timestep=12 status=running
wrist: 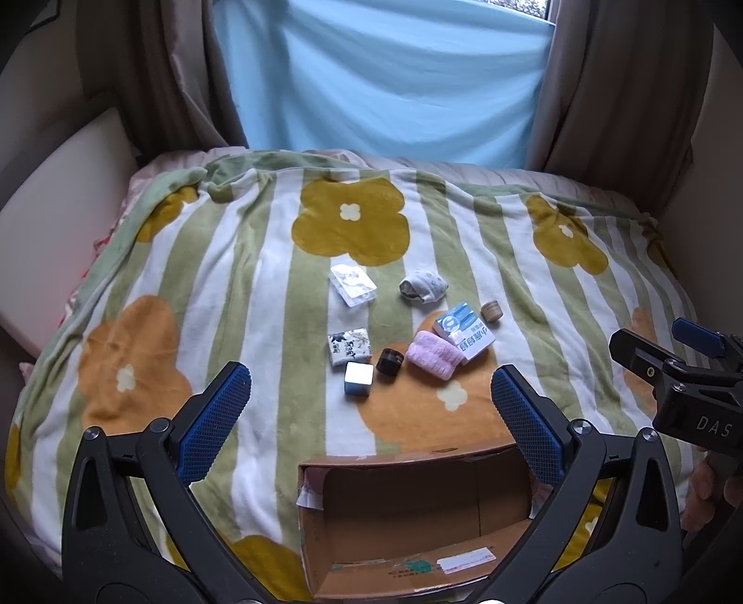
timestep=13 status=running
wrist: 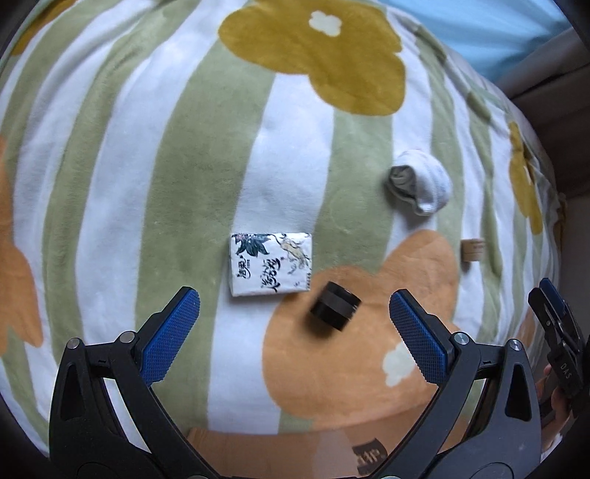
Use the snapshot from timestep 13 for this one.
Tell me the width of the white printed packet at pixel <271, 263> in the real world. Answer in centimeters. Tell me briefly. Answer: The white printed packet at pixel <271, 263>: about 6.3 centimeters.
